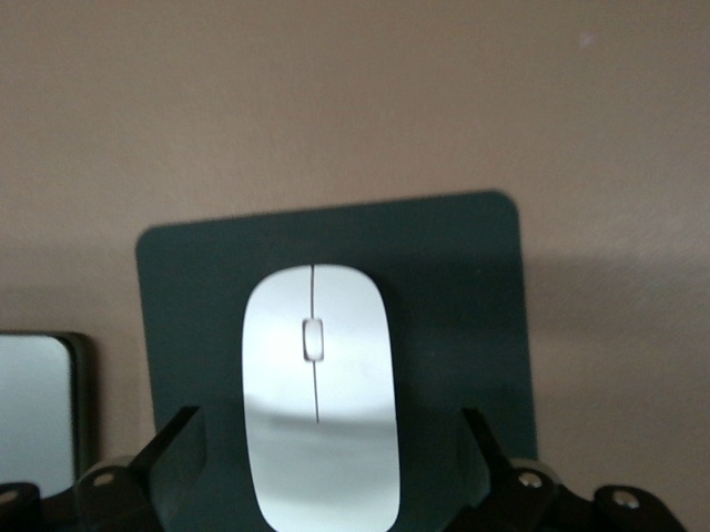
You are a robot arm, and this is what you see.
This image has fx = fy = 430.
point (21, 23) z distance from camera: 18.8 centimetres
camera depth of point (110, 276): 18.8 centimetres
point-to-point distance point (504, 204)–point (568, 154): 3.3 centimetres
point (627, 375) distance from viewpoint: 17.4 centimetres
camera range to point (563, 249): 17.5 centimetres
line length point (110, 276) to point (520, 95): 19.1 centimetres
